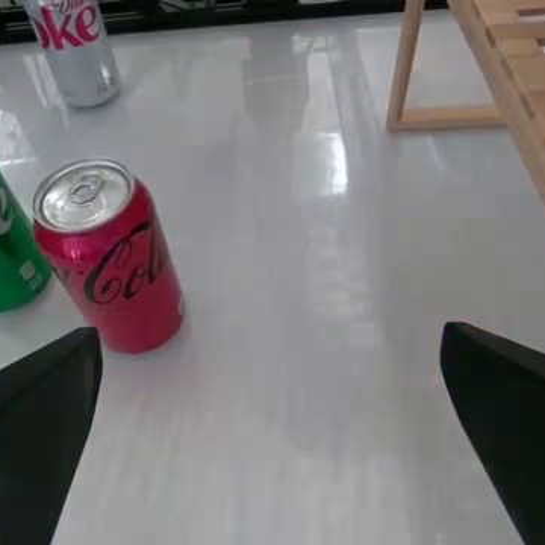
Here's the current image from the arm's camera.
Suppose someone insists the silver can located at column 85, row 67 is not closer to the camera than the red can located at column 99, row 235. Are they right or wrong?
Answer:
right
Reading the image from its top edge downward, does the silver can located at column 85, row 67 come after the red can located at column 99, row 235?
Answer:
no
